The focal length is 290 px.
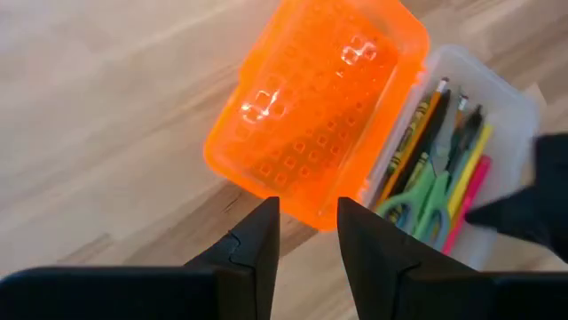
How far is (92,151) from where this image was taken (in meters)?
0.241

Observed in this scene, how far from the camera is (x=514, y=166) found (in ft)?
1.102

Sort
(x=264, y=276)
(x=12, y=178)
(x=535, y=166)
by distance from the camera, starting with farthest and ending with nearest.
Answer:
(x=12, y=178) > (x=535, y=166) > (x=264, y=276)

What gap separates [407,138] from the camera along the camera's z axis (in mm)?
298

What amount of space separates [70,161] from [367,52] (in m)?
0.284

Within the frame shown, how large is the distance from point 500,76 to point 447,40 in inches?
3.22

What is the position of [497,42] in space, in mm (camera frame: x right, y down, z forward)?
(254, -144, 341)

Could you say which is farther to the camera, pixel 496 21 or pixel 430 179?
pixel 496 21

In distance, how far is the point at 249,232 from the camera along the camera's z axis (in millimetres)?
75

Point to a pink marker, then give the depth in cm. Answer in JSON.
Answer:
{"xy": [469, 200], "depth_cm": 30.0}

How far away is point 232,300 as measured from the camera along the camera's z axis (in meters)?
0.045

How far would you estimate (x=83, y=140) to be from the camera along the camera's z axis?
0.240 m

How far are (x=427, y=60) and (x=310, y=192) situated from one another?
0.660 feet

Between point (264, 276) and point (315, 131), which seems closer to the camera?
point (264, 276)

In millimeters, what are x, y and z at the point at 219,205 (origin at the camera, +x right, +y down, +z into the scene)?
(-60, 39, 261)

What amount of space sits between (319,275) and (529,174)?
28.4 cm

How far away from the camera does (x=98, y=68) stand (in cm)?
24.5

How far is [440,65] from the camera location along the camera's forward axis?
0.322 metres
